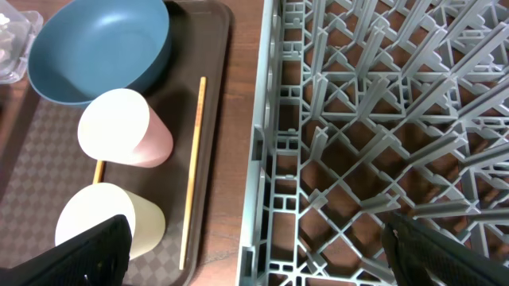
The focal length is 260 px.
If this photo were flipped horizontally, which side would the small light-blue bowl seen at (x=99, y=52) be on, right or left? Right
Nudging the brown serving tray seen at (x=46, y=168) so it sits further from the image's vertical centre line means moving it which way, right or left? Left
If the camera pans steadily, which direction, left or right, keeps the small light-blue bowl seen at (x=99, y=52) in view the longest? Left
